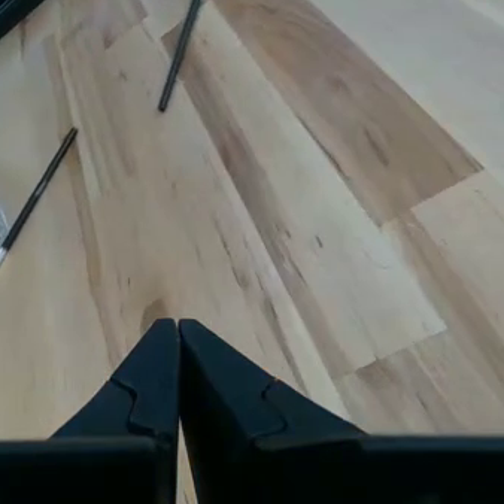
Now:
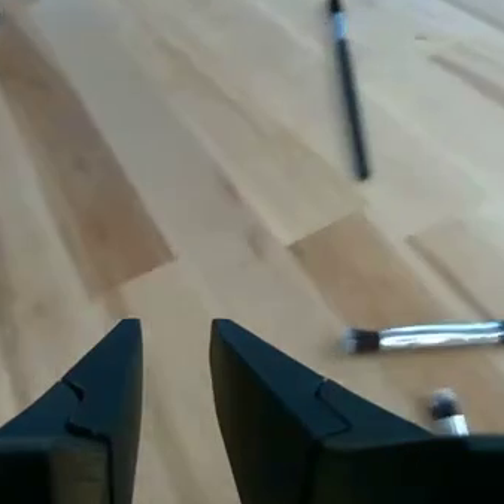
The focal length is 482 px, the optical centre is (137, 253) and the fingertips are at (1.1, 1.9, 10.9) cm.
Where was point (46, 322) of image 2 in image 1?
[327, 255]
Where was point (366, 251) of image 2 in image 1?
out of view
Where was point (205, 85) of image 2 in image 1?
out of view
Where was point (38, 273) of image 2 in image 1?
[309, 207]
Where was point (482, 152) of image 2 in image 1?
out of view
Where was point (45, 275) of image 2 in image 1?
[318, 208]
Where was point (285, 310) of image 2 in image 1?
out of view
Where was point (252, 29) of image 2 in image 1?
out of view
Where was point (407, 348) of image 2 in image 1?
out of view
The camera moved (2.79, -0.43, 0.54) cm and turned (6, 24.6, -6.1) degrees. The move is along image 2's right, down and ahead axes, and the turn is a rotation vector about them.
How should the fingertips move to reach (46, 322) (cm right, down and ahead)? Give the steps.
Same point in image 1: (327, 255)
Lens distortion: small
Corrected for the turn = (327, 255) rotated by (-6, -24.6, 6.1) degrees = (108, 313)
Parallax in x = 108 - 46 = 62 px
Pixels from centre = 108 - 137 = -29 px
Depth = (focal length * move right - pixels from centre * move ahead) / parallax = (482 * 2.79 - (-29) * 0.54) / 62 = (1344.78 - (-15.66)) / 62 = 1360.44 / 62 = 21.9 cm
Right of the camera = (x - centre x) * depth / focal length = (46 - 137) * 21.9 / 482 = -4.1 cm
Down from the camera = (y - centre y) * depth / focal length = (322 - 253) * 21.9 / 482 = 3.1 cm
From the fingertips = (right, down, depth) - fingertips = (-4.1, 3.1, 21.9) - (1.1, 1.9, 10.9) = (-5.2, 1.2, 11.0) cm
Between the fingers? no
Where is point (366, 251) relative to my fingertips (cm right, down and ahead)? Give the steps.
Same point in image 1: out of view, so can't triangulate
Depth: about 20.3 cm
Right of the camera = (x - centre x) * depth / focal length = (366 - 137) * 20.3 / 482 = 9.6 cm
Down from the camera = (y - centre y) * depth / focal length = (251 - 253) * 20.3 / 482 = -0.1 cm
From the fingertips = (right, down, depth) - fingertips = (9.6, -0.1, 20.3) - (1.1, 1.9, 10.9) = (8.5, -2.0, 9.4) cm
Between the fingers? no
